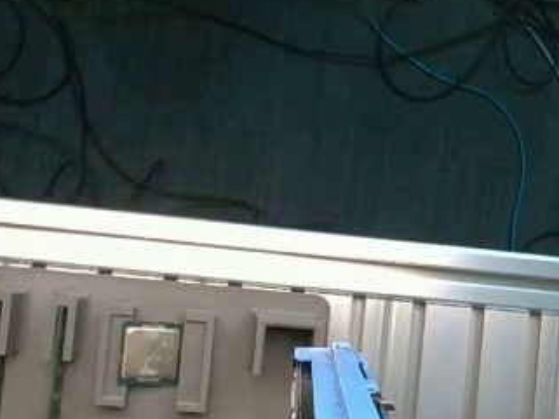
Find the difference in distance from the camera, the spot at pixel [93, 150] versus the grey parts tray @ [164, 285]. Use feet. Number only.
2.8
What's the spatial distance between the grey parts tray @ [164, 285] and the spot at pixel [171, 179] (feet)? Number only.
2.8
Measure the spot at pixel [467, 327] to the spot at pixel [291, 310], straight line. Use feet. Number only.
0.4
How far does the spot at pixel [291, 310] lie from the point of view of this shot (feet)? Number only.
1.4
